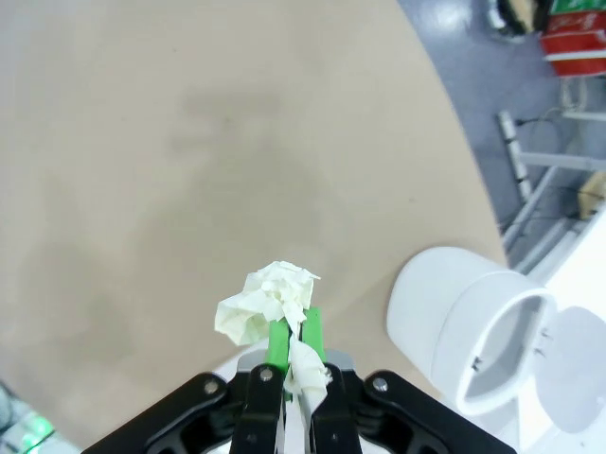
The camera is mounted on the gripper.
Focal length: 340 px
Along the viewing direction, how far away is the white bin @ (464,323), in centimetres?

25.5 cm

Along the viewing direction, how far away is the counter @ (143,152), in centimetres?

25.9 cm

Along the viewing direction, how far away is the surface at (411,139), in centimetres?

32.1 cm

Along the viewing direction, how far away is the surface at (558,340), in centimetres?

25.8 cm

